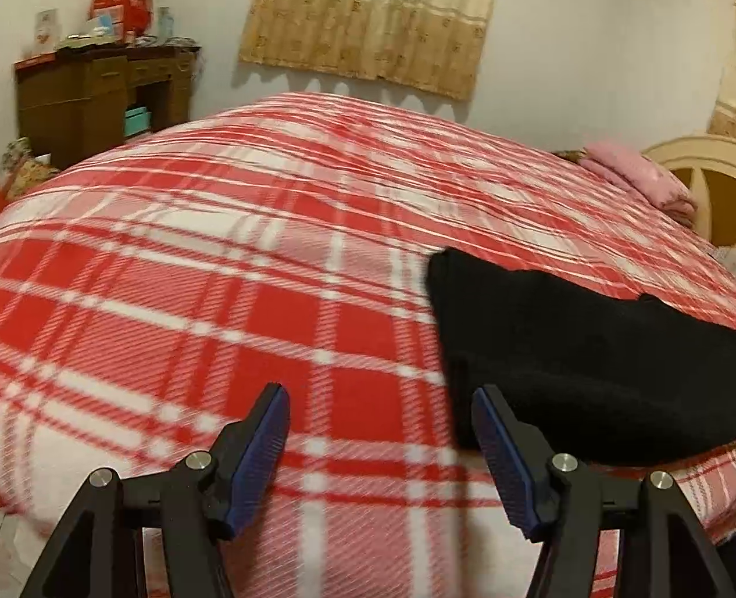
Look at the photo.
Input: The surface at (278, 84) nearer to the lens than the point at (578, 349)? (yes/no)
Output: no
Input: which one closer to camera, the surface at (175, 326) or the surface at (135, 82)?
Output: the surface at (175, 326)
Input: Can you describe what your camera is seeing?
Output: A dark folded cloth lies on a bed with a checked cover, in a room with a wooden desk and a patterned curtain, and two gripper fingers are in the foreground.
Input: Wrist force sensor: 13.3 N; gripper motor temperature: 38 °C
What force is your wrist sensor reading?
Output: 13.3 N
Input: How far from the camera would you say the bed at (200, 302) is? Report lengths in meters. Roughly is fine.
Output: ~0.15 metres
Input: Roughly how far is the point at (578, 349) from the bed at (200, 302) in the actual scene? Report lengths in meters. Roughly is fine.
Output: ~0.20 metres
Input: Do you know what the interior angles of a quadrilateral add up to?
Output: They add up to 360 degrees.
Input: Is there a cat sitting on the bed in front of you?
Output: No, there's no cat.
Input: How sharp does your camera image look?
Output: Somewhat soft and slightly blurry.
